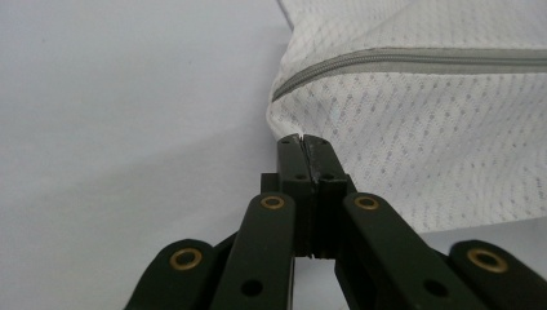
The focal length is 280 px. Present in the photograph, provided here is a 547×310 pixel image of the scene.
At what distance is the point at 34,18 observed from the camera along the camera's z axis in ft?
0.476

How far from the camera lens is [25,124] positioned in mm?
126

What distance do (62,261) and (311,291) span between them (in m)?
0.107

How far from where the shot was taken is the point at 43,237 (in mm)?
113

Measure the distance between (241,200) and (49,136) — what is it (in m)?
0.093

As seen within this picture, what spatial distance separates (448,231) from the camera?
0.536ft

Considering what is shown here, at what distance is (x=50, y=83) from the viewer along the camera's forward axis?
135 millimetres

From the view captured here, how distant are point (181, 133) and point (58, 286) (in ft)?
0.263

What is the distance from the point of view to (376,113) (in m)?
0.140

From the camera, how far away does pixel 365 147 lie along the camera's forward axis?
14.6 centimetres

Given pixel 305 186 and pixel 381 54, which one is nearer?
pixel 305 186

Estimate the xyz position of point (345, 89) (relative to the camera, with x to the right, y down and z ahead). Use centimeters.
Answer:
(3.5, -3.2, 13.5)

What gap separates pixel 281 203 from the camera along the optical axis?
76 millimetres

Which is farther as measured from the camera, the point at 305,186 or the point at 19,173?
the point at 19,173

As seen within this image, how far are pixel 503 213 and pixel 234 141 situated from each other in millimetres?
161

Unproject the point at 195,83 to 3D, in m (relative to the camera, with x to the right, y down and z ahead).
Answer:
(-0.044, -0.040, 0.156)

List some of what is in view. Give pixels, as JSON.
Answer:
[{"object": "grey zipper", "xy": [413, 61]}]
